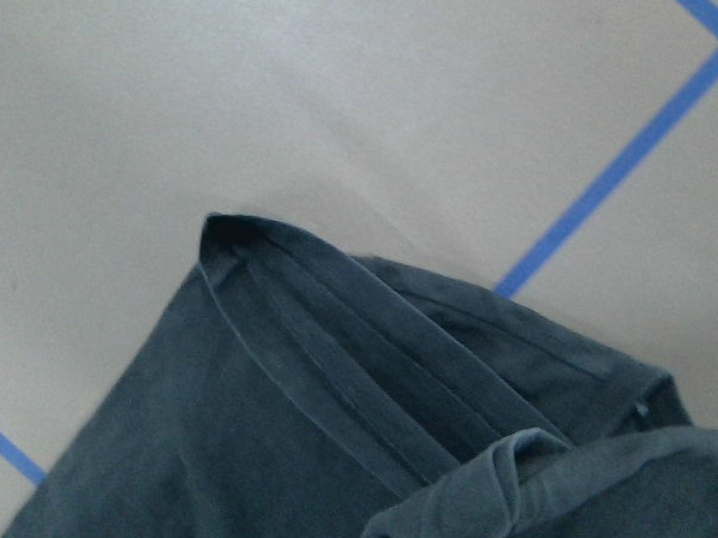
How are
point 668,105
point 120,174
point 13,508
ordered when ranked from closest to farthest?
1. point 668,105
2. point 120,174
3. point 13,508

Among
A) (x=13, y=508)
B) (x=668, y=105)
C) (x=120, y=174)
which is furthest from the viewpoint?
(x=13, y=508)

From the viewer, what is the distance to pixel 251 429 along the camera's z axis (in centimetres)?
27.8

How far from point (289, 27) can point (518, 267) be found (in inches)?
6.25

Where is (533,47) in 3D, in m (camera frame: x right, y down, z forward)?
(0.082, -0.103, 0.258)

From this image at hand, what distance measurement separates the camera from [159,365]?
0.940 feet

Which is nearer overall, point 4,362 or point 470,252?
point 470,252

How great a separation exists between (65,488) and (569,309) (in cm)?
27.7

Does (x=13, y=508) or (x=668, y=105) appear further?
(x=13, y=508)

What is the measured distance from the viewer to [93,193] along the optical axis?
0.918 ft

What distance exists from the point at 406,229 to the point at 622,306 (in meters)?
0.110

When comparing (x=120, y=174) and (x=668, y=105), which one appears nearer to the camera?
(x=668, y=105)

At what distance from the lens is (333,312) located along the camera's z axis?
0.267 m

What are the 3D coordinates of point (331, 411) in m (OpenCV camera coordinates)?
(-0.013, 0.069, 0.269)

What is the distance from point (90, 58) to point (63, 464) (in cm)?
21.1

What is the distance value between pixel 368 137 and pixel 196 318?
0.125 m

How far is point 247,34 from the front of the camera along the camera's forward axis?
0.875ft

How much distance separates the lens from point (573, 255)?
26.5 cm

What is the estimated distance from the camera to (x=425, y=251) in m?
0.269

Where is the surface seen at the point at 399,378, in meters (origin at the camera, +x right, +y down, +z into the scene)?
(0.019, 0.053, 0.266)

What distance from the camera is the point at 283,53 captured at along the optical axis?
26.7cm

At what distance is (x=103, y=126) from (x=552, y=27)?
221 mm

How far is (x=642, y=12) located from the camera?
252mm
